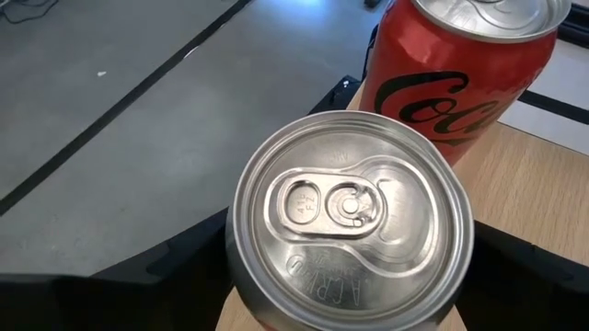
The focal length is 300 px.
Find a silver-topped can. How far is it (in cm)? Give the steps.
Position in the image: (351, 225)
Edges: (227, 220), (472, 220)
Apparent size = 472 − 227 = 245 px
Real size ≈ 6.2 cm
Distance from the camera = focal length × real size / apparent size = 300 × 6.2 / 245 = 7.6 cm
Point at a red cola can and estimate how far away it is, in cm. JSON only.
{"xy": [463, 51], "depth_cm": 9.8}
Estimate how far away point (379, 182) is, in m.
0.08
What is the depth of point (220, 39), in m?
1.74
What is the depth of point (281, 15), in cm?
183.6
